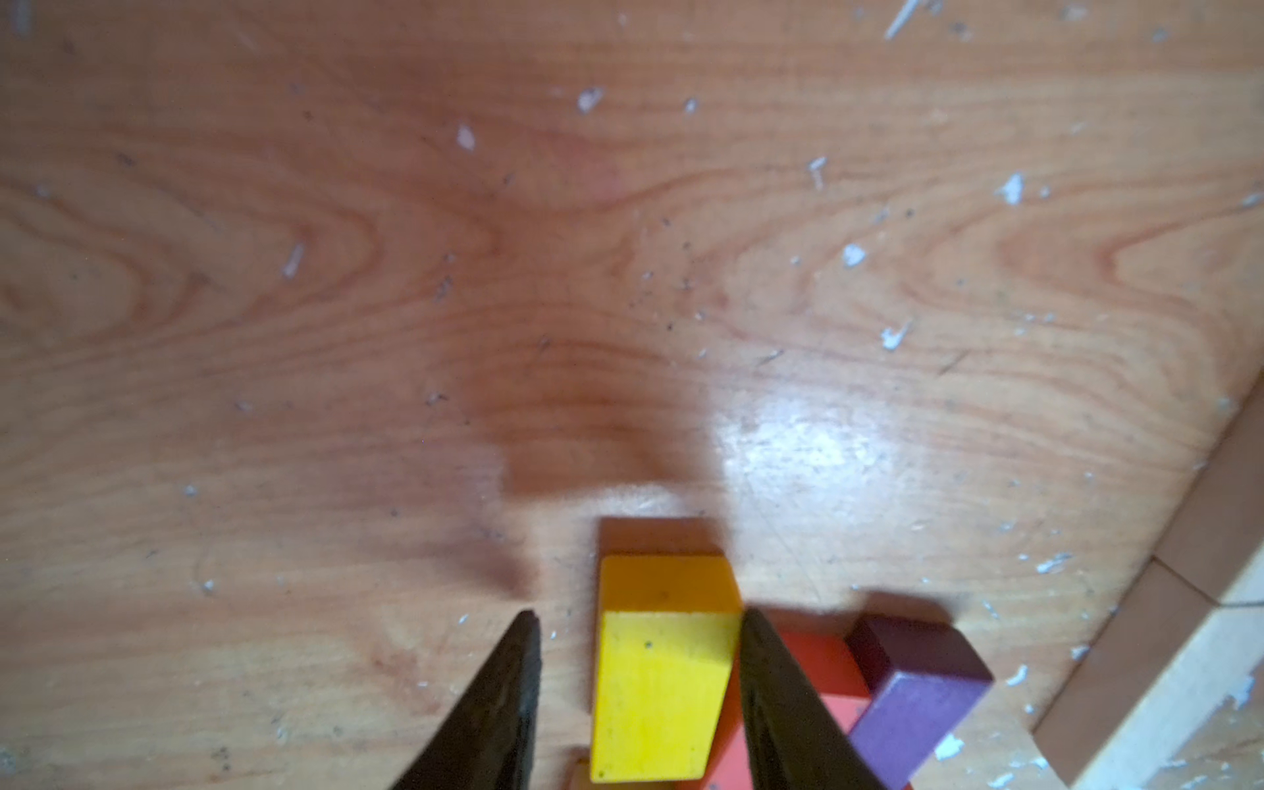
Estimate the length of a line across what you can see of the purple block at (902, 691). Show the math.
Physical span ≈ 3.3 cm
Opposite edges: (846, 643), (949, 732)
Apparent span = √((949 − 846)² + (732 − 643)²) = 136 px
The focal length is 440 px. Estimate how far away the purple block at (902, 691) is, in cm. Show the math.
Depth = focal length × physical span / apparent span = 440 × 3.3 / 136 = 10.7 cm
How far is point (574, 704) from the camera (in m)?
0.121
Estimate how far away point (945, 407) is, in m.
0.090
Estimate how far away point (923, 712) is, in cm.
10.9
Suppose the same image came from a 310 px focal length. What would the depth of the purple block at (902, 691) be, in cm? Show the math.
Depth = focal length × physical span / apparent span = 310 × 3.3 / 136 = 7.5 cm
